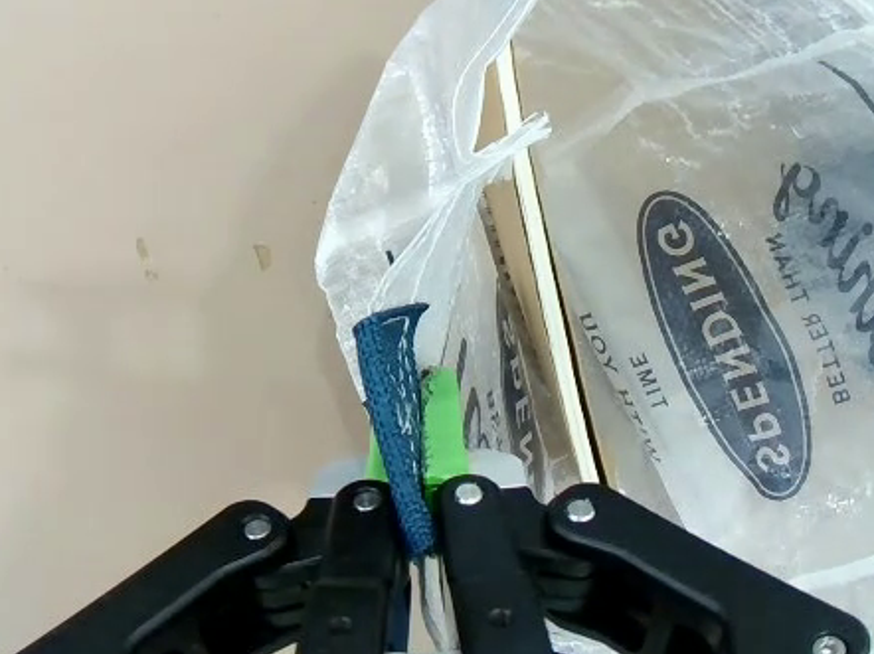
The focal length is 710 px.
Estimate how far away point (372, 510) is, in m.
0.110
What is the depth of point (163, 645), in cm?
8.2
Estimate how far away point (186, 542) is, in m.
0.097
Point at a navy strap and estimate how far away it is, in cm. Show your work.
Location: (384, 334)
Opposite edges: (390, 311), (397, 511)
Size in the image = √((397 - 390)² + (511 - 311)²) = 200 px
True size ≈ 3.4 cm
Depth = focal length × true size / size in the image = 710 × 3.4 / 200 = 12.1 cm
